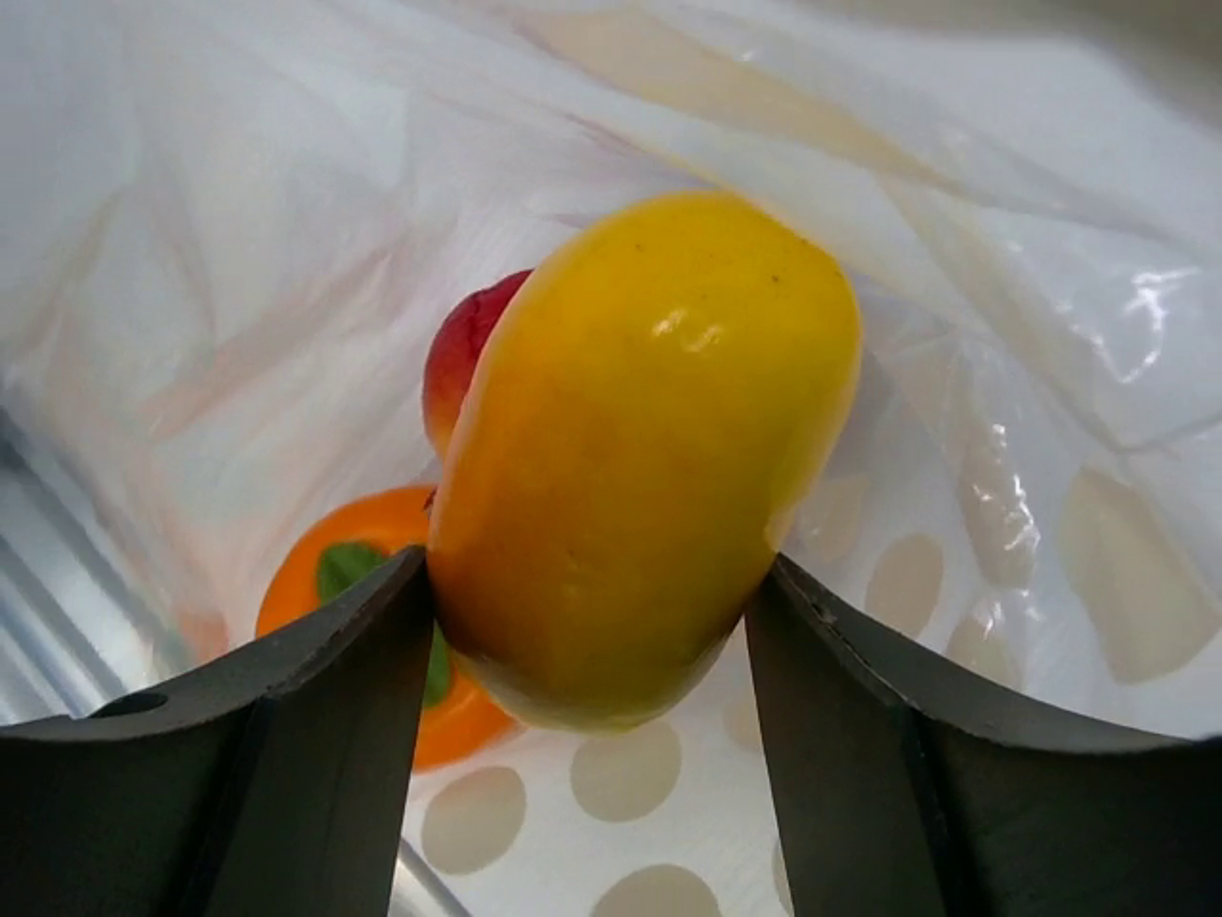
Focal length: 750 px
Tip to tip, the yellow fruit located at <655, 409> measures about 9 cm.
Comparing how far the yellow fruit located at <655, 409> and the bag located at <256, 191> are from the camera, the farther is the bag.
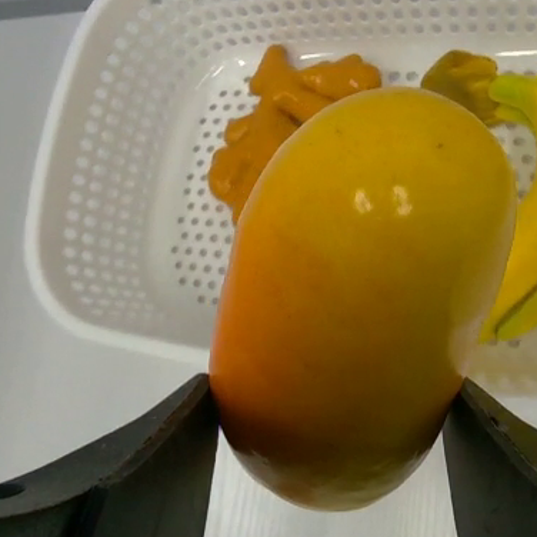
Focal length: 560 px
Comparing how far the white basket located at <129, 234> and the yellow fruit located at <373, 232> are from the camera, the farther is the white basket.
